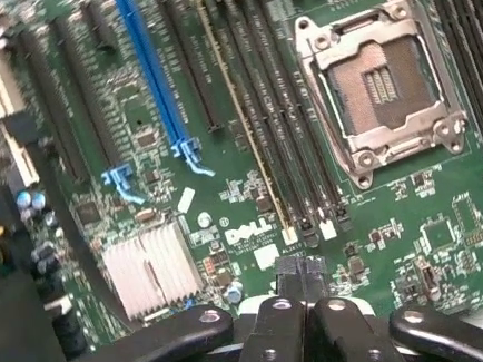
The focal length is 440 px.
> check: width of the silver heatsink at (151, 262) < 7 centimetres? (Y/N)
Y
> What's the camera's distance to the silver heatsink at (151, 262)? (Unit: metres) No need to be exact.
0.24
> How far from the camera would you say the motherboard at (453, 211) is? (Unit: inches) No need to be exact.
10
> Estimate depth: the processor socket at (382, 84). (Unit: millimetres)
248
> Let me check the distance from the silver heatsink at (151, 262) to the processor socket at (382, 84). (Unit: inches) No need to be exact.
6
